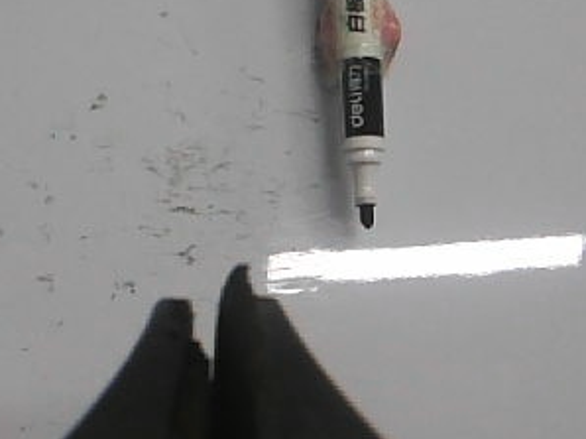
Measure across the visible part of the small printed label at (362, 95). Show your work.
Real size ~ 2.7 cm
Edges: (361, 57), (364, 134)
Size in pixels = sqrt((364 - 361)**2 + (134 - 57)**2) = 77 px
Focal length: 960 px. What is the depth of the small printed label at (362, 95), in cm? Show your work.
Distance from the camera = focal length * real size / size in pixels = 960 * 2.7 / 77 = 33.7 cm
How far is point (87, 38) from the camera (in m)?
0.357
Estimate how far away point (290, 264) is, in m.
0.344
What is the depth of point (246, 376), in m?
0.102
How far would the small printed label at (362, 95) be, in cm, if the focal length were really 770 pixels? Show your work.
Distance from the camera = focal length * real size / size in pixels = 770 * 2.7 / 77 = 27.0 cm
